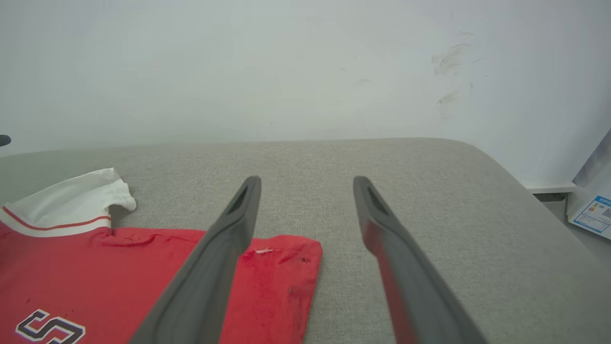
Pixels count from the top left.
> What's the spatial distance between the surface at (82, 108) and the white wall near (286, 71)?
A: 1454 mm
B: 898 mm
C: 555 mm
C: 555 mm
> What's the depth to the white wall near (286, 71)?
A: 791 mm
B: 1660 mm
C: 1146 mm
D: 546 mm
D: 546 mm
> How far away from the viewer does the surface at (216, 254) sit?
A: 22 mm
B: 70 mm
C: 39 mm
B: 70 mm
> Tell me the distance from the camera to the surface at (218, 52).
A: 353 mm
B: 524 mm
B: 524 mm
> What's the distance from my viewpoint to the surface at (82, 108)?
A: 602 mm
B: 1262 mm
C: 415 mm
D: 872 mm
A: 602 mm
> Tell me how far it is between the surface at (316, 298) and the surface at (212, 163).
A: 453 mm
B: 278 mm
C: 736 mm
B: 278 mm
